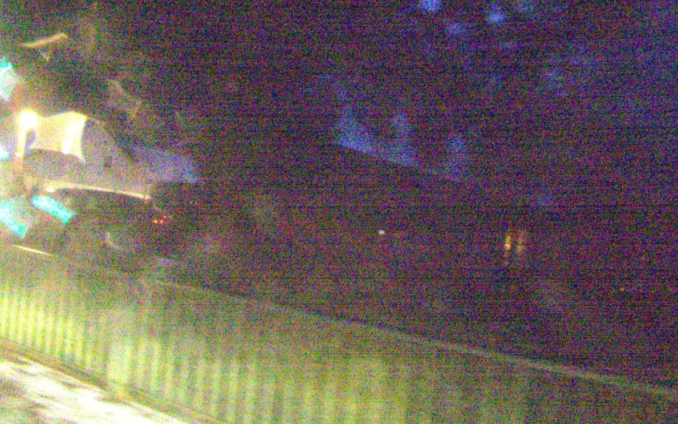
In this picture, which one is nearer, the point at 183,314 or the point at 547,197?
the point at 183,314

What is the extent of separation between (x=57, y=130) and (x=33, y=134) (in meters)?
0.24

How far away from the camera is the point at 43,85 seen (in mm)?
5999

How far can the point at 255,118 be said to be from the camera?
9430mm

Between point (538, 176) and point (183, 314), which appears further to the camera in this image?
point (183, 314)

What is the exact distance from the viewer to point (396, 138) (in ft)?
22.8

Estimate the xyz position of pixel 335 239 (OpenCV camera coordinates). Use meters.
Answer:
(-0.04, 0.35, 7.45)

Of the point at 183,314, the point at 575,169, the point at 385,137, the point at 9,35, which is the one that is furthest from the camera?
the point at 183,314

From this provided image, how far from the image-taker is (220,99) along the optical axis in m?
9.07

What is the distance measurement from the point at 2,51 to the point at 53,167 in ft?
133

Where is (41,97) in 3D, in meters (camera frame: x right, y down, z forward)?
(-3.07, -1.13, 6.02)

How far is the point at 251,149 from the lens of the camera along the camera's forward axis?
9539mm

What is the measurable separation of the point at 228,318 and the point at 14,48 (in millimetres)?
3993

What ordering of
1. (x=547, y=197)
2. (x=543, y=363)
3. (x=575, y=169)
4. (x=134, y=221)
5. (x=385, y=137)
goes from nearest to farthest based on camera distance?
(x=575, y=169) < (x=385, y=137) < (x=543, y=363) < (x=134, y=221) < (x=547, y=197)

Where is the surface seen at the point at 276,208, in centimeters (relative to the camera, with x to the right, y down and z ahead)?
(-102, -5, 934)

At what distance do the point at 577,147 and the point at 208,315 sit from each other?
6.50 meters

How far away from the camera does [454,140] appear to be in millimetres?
6420

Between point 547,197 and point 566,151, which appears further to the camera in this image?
point 547,197

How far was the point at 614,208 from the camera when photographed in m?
9.11

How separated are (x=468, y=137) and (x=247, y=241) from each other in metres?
4.43

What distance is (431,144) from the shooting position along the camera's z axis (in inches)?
288

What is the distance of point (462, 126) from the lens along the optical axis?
627cm

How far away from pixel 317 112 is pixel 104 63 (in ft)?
15.2
